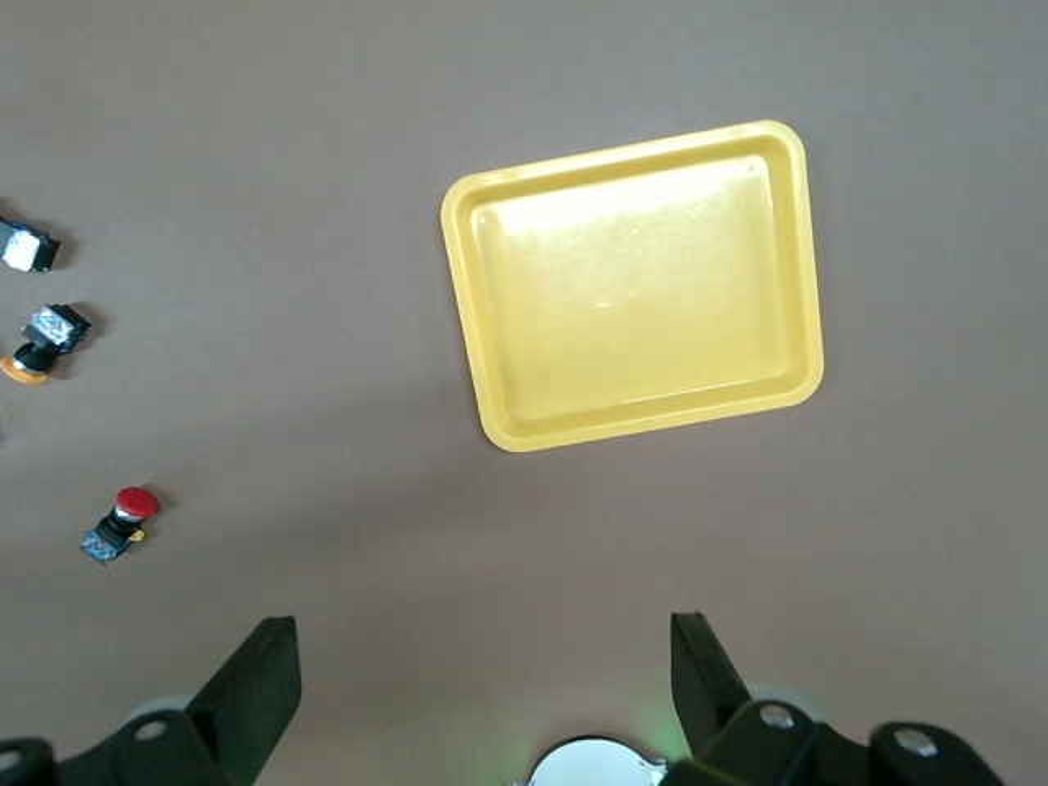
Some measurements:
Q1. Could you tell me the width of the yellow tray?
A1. 333 mm

